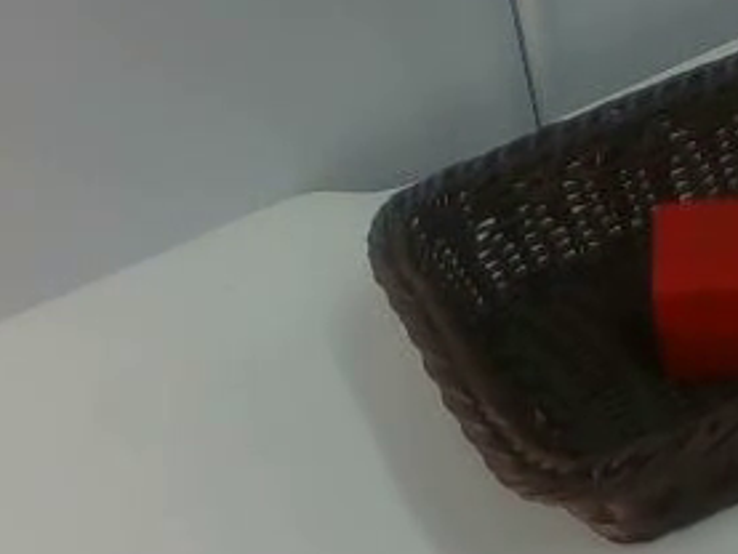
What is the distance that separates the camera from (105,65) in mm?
730

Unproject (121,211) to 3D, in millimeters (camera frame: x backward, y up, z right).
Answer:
(-774, 29, -113)

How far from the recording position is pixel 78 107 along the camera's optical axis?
0.737 metres

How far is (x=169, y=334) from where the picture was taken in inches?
29.55

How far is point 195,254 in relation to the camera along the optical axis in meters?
0.789

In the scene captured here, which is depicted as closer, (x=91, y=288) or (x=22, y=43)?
(x=22, y=43)

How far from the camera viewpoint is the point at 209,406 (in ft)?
2.323

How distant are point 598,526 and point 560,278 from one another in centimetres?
13.4

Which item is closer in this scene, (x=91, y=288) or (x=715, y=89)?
(x=715, y=89)

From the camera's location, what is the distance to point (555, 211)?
0.680 m

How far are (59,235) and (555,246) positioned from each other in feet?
0.765

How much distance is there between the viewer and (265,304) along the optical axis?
29.50 inches

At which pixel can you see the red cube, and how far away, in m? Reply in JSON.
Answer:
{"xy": [726, 288], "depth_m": 0.587}

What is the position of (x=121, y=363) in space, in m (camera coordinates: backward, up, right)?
(-0.743, -0.039, -0.109)

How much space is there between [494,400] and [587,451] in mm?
63

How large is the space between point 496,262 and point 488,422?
0.135 meters

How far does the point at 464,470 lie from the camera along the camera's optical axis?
64.5cm

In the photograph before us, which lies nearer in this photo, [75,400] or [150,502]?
[150,502]
